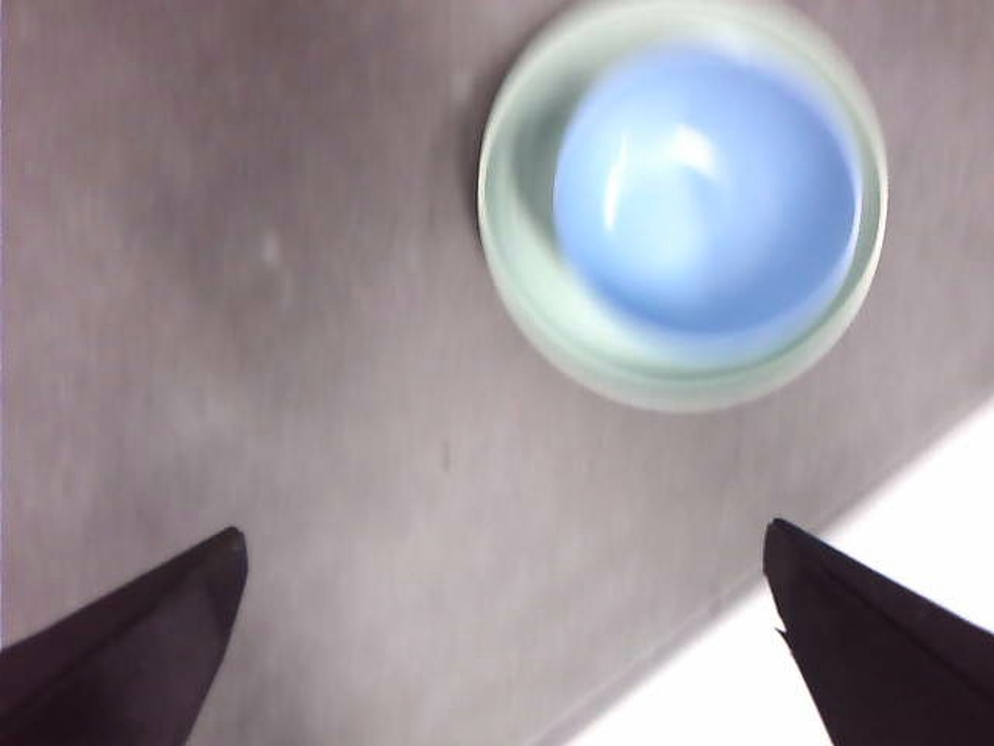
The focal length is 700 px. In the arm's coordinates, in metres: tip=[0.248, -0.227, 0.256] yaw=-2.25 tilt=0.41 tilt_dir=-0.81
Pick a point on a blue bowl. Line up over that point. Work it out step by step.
Blue bowl: pixel (709, 190)
Going straight down, the gripper lands at: (485, 452)
Offset right in the image ≈ 0.115 m
Offset up in the image ≈ 0.134 m
Image right, in the arm's axes = (cos(yaw), sin(yaw)) = (cos(-2.25), sin(-2.25)) = (-0.628, -0.778)
Image up, in the arm's axes = (-sin(yaw), cos(yaw)) = (0.778, -0.628)
Move = offset right × image right + offset up × image up = 0.115 × (-0.628, -0.778) + 0.134 × (0.778, -0.628) = (0.032, -0.174) m
New position = tip + move = (0.248, -0.227) + (0.032, -0.174) = (0.280, -0.401) m
Length of the move = √(0.032² + (-0.174)²) = 0.177 m
Lined up before moving (within 0.02 m)? 0.177 ≥ 0.02, so no
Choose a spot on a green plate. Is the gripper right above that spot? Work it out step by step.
Green plate: pixel (581, 338)
Going straight down, the gripper lands at: (485, 452)
Offset right in the image ≈ 0.049 m
Offset up in the image ≈ 0.057 m
Image right, in the arm's axes = (cos(yaw), sin(yaw)) = (cos(-2.25), sin(-2.25)) = (-0.628, -0.778)
Image up, in the arm's axes = (-sin(yaw), cos(yaw)) = (0.778, -0.628)
Move = offset right × image right + offset up × image up = 0.049 × (-0.628, -0.778) + 0.057 × (0.778, -0.628) = (0.014, -0.074) m
New position = tip + move = (0.248, -0.227) + (0.014, -0.074) = (0.262, -0.301) m
Length of the move = √(0.014² + (-0.074)²) = 0.075 m
Lined up (within 0.02 m)? 0.075 ≥ 0.02, so no
